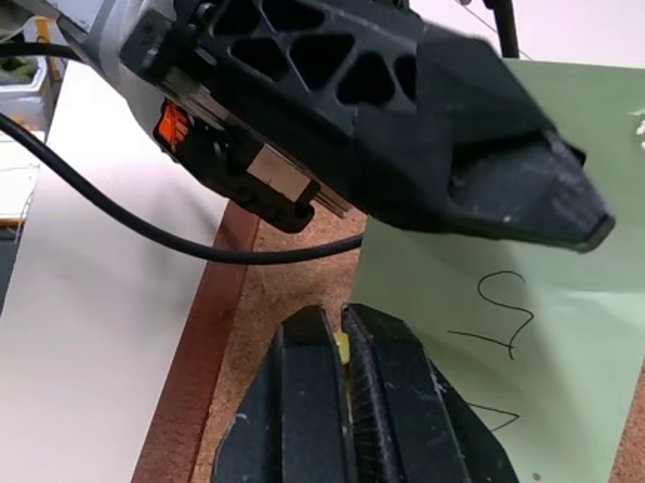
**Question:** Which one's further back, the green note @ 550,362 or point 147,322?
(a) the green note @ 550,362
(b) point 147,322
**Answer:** (b)

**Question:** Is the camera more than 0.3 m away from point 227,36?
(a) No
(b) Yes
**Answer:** (a)

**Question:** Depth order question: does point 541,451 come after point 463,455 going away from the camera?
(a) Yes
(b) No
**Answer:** (a)

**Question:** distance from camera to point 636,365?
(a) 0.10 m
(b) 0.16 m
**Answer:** (a)

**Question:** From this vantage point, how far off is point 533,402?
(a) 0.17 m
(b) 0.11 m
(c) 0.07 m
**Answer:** (b)

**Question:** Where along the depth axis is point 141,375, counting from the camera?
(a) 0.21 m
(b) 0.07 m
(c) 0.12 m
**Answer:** (a)

